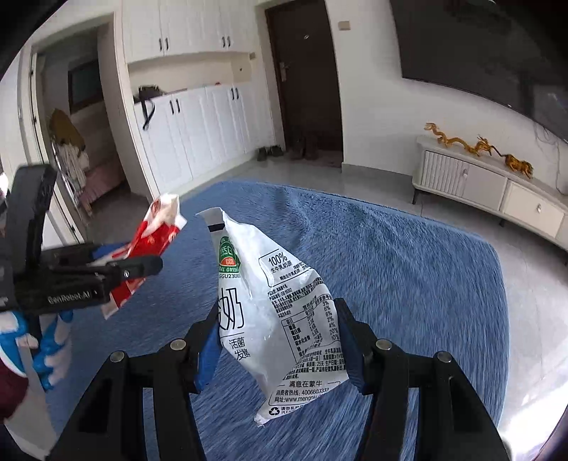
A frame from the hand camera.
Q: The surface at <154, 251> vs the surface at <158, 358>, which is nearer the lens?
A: The surface at <158, 358>.
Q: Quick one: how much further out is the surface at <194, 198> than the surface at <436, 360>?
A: 40.4 cm.
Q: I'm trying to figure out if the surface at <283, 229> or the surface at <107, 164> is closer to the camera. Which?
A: The surface at <283, 229>.
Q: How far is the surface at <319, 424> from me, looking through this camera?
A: 12.1 cm.
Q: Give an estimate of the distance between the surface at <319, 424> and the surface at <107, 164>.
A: 353.4 cm.
